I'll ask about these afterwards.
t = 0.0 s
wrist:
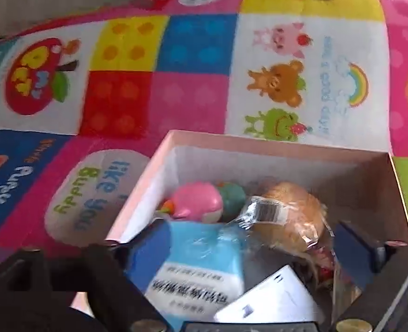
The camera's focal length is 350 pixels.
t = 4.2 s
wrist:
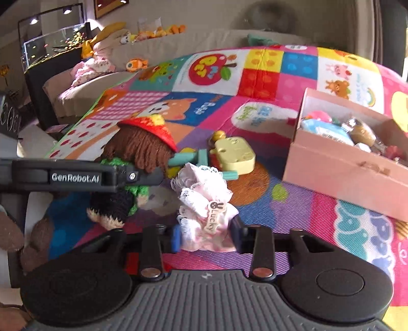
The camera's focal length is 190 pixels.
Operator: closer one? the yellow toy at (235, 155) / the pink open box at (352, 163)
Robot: The pink open box.
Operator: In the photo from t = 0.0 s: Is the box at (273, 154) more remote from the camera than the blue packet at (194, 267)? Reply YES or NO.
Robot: YES.
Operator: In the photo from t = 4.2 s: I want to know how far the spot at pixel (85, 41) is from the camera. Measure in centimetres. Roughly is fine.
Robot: 153cm.
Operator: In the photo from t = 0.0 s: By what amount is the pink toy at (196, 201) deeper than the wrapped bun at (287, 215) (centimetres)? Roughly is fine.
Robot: 4cm.
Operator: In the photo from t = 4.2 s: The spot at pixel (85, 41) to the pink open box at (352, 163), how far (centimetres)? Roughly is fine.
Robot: 265cm.
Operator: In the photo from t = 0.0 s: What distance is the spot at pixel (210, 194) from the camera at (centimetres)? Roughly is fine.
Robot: 29cm.
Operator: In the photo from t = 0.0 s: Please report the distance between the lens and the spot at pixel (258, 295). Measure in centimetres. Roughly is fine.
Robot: 20cm.
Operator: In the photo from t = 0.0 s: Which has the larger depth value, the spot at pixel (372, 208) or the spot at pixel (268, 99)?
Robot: The spot at pixel (268, 99).
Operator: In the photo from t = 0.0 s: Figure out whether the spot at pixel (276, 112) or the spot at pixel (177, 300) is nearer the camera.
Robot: The spot at pixel (177, 300).
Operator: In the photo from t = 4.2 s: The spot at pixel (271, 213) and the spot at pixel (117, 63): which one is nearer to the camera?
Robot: The spot at pixel (271, 213).
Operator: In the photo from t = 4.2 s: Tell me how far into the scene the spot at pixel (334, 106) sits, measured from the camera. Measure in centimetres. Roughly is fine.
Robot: 28cm.
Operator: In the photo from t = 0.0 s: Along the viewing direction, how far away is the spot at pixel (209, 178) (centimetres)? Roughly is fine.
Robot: 33cm.
